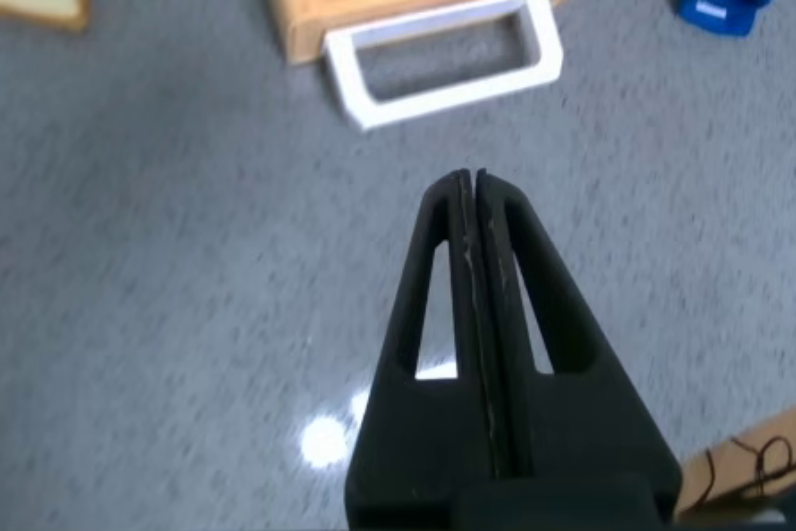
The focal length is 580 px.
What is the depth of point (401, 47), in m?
0.39
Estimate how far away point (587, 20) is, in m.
0.43
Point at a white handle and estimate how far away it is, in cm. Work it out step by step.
Position in the image: (372, 113)
Endpoints: (335, 83), (557, 34)
Size in pixels = sqrt((557 - 335)**2 + (83 - 34)**2) = 227 px
True size ~ 14.7 cm
Distance = focal length * true size / size in pixels = 580 * 14.7 / 227 = 37.6 cm
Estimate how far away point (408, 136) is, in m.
0.39
